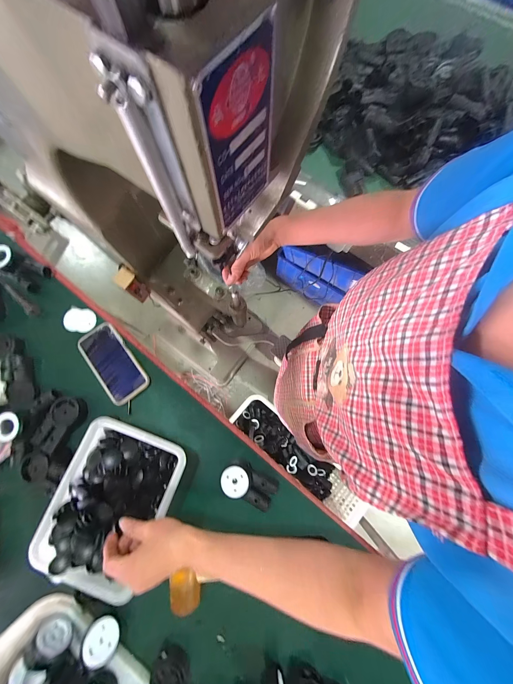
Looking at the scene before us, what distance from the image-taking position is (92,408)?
1.632 ft

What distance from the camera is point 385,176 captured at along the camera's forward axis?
2.286ft

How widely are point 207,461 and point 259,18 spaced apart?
21.43 inches

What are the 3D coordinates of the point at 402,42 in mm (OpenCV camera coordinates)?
(480, -981, 766)

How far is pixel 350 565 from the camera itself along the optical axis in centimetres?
29.6

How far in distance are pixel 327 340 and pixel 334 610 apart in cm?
32.0

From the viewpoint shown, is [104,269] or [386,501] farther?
[104,269]

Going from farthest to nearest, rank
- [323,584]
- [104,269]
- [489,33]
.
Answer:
[104,269] → [489,33] → [323,584]

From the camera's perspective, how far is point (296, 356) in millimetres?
522

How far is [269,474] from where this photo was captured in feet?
1.49

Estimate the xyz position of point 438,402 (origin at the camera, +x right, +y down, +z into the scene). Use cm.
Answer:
(12.2, 4.1, 15.7)

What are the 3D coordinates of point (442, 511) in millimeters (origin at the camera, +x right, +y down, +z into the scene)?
(126, 115, 159)

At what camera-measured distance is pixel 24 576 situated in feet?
1.48

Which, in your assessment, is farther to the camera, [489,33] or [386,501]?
[489,33]

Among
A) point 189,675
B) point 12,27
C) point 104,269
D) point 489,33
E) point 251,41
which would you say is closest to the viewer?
point 251,41

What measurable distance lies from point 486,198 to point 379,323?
0.12 metres

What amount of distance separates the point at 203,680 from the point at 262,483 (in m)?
0.34

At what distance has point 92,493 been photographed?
15.45 inches

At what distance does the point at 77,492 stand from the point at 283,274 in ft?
4.42

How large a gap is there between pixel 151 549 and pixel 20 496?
404 millimetres

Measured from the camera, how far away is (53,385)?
496 mm

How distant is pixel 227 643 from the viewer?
0.40 meters

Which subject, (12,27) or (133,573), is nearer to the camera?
(12,27)
